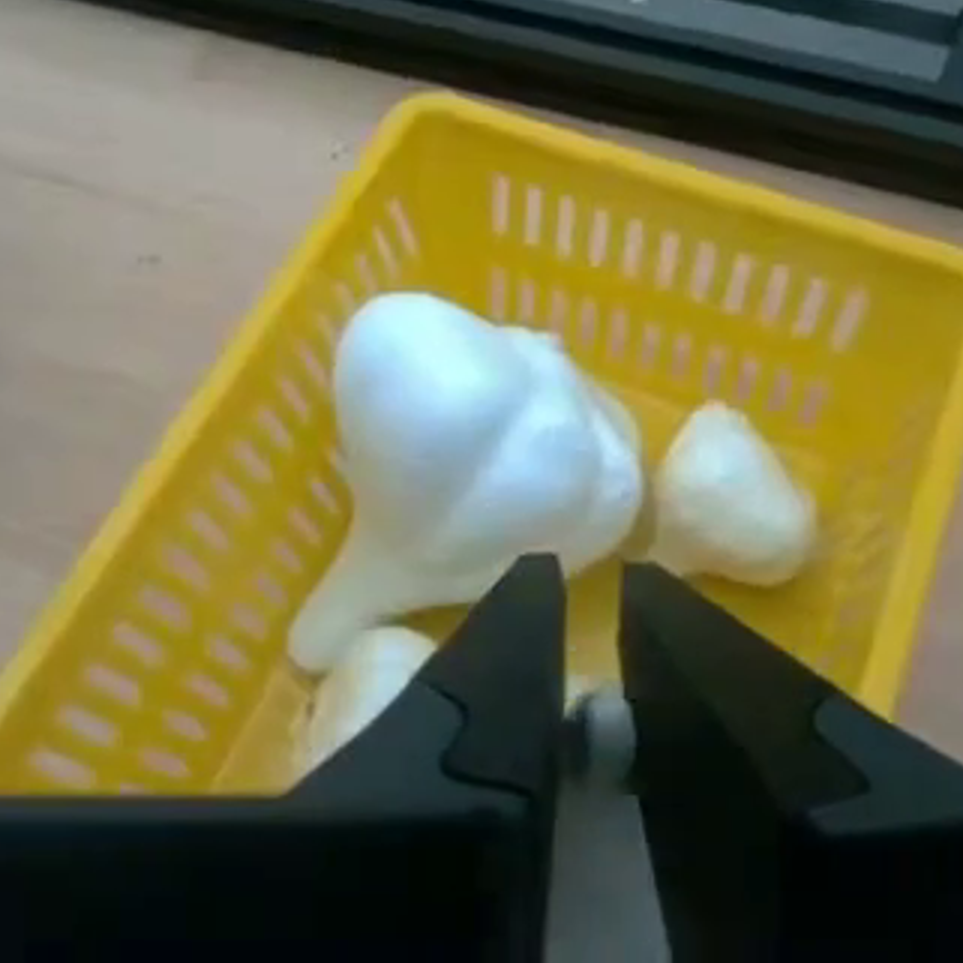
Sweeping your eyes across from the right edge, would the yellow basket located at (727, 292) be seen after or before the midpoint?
before
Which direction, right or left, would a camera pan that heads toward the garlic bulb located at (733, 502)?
right
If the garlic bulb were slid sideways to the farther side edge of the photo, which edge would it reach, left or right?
left
